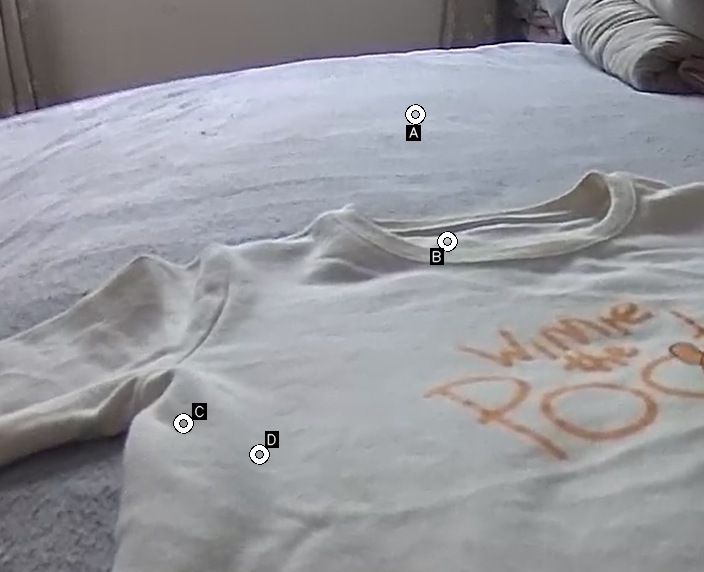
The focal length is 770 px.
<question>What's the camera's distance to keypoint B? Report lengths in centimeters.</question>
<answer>39.3</answer>
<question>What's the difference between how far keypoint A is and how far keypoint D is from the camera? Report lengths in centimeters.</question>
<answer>57.5</answer>
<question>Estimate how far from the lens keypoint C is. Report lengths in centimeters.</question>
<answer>23.0</answer>
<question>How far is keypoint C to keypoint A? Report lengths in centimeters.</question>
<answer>62.1</answer>
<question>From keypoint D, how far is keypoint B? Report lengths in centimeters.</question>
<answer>19.9</answer>
